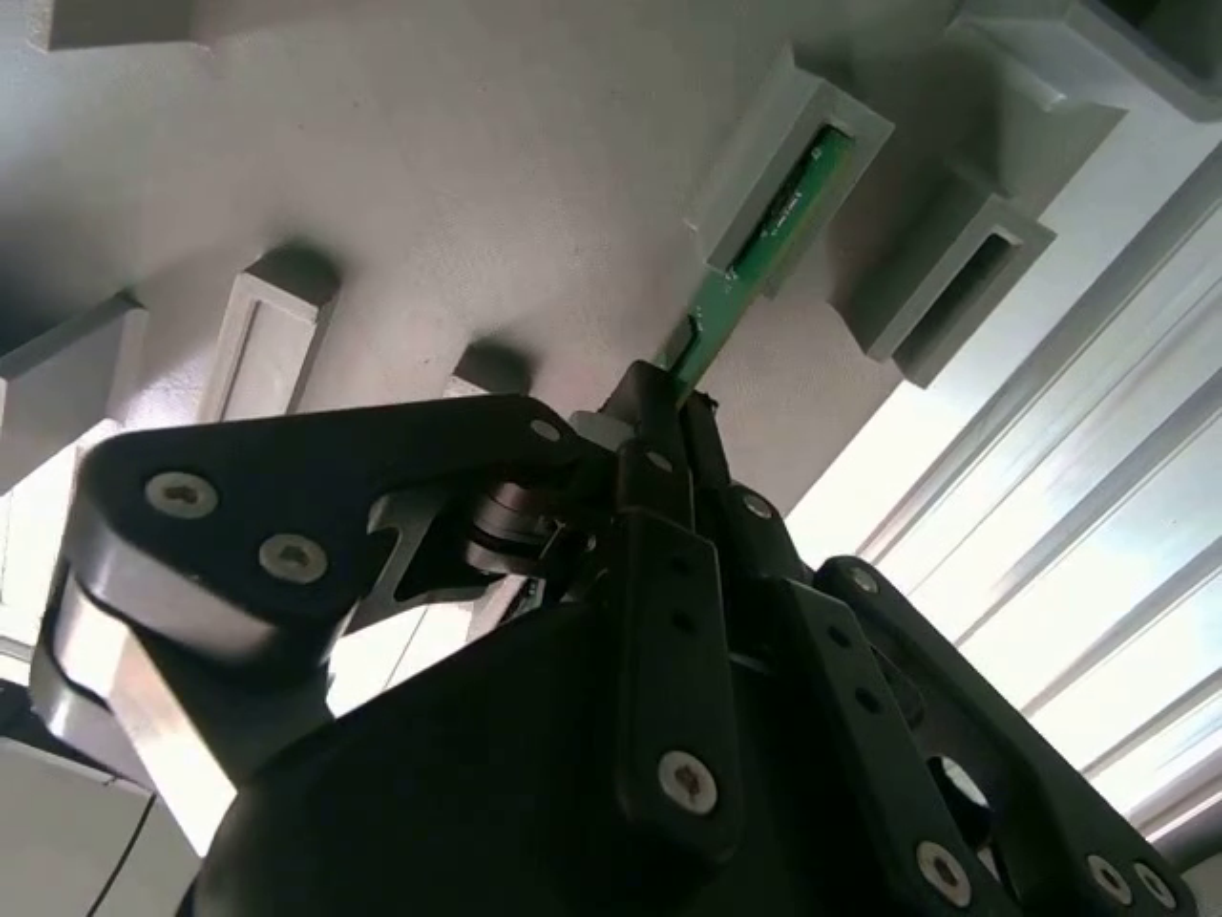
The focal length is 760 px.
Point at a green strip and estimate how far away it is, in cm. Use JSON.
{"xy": [722, 297], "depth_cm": 14.8}
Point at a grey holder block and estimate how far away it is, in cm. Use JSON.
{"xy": [957, 262], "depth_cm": 13.4}
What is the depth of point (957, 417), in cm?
18.3
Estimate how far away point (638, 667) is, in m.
0.07
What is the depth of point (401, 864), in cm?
5.7
